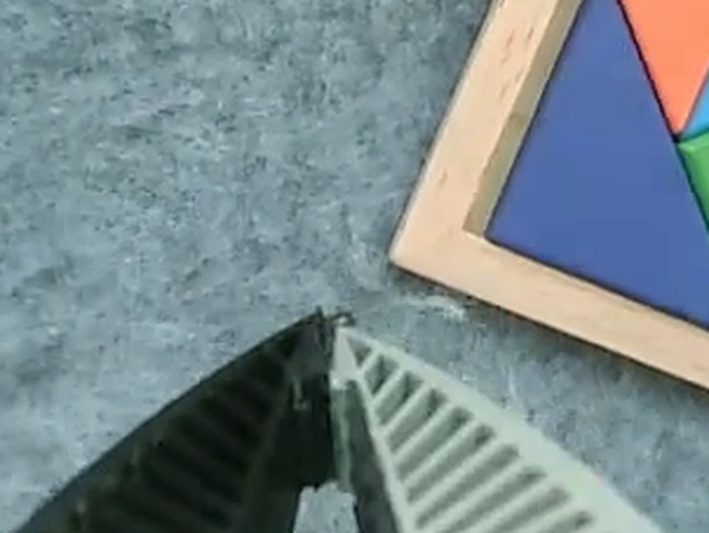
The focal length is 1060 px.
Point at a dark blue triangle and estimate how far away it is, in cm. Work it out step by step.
Pixel: (599, 205)
Opposite edges: (490, 228), (677, 154)
Apparent size = √((677 - 490)² + (228 - 154)²) = 201 px
True size ≈ 3.3 cm
Distance = focal length · true size / apparent size = 1060 · 3.3 / 201 = 17.4 cm
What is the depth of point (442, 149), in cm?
18.0
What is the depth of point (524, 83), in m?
0.178
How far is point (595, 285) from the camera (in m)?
0.181
